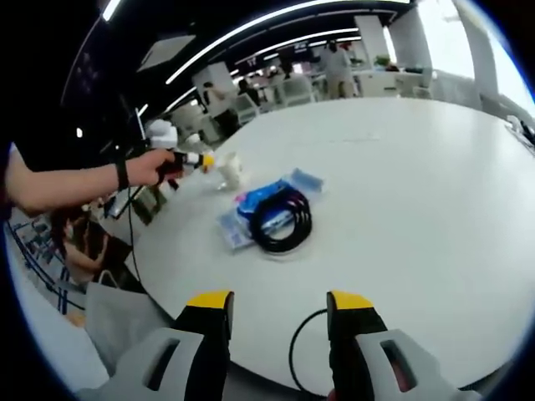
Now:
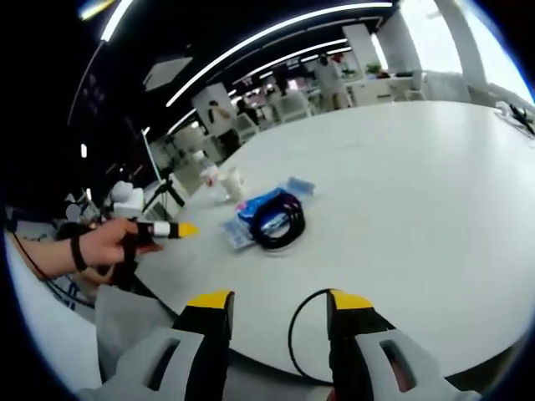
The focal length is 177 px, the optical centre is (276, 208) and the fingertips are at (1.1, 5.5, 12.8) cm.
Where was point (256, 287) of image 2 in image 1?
[256, 294]
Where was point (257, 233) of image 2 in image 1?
[257, 232]
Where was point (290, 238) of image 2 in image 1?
[294, 242]
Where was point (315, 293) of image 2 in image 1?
[318, 311]
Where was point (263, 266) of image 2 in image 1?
[264, 270]
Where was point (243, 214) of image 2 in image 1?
[242, 209]
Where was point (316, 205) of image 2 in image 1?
[323, 204]
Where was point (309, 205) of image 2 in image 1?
[316, 201]
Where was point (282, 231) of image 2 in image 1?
[286, 232]
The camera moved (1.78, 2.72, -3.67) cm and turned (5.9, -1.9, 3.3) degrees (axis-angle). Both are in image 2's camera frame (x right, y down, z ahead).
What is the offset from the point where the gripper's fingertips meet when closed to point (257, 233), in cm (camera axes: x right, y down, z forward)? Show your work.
Same point in image 1: (257, 232)
Lens distortion: small
Without the rotation = (257, 232) rotated by (-5.9, 1.9, -3.3) degrees = (265, 252)
Disparity in y = 252 − 233 = 19 px
Pixels from centre = 252 − 208 = 44 px
Depth = (focal length × move down − pixels from centre × move ahead) ÷ disparity = (177 × 2.72 − 44 × (-3.67)) ÷ 19 = (481.44 − (-161.48)) ÷ 19 = 642.92 ÷ 19 = 33.8 cm
Right of the camera = (x − centre x) × depth ÷ focal length = (257 − 276) × 33.8 ÷ 177 = -3.6 cm
Down from the camera = (y − centre y) × depth ÷ focal length = (233 − 208) × 33.8 ÷ 177 = 4.8 cm
Offset = (right, down, depth) − fingertips = (-3.6, 4.8, 33.8) − (1.1, 5.5, 12.8) = (-4.7, -0.7, 21.0) cm
If I closed now, would that point be between the fingertips? no
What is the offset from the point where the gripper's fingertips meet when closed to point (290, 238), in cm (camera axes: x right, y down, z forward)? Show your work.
Same point in image 1: (294, 242)
Lens distortion: small
Without the rotation = (294, 242) rotated by (-5.9, 1.9, -3.3) degrees = (303, 260)
Disparity in y = 260 − 238 = 22 px
Pixels from centre = 260 − 208 = 52 px
Depth = (focal length × move down − pixels from centre × move ahead) ÷ disparity = (177 × 2.72 − 52 × (-3.67)) ÷ 22 = (481.44 − (-190.84)) ÷ 22 = 672.28 ÷ 22 = 30.6 cm
Right of the camera = (x − centre x) × depth ÷ focal length = (290 − 276) × 30.6 ÷ 177 = 2.4 cm
Down from the camera = (y − centre y) × depth ÷ focal length = (238 − 208) × 30.6 ÷ 177 = 5.2 cm
Offset = (right, down, depth) − fingertips = (2.4, 5.2, 30.6) − (1.1, 5.5, 12.8) = (1.3, -0.3, 17.8) cm
If I closed now, would that point be between the fingertips? no
